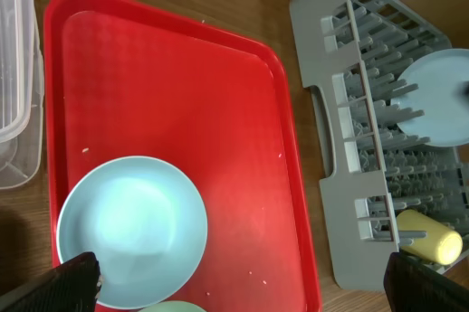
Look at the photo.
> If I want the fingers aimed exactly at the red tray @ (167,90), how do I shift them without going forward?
9 centimeters to the left and 0 centimeters up.
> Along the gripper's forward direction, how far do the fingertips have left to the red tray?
Estimated 25 centimeters.
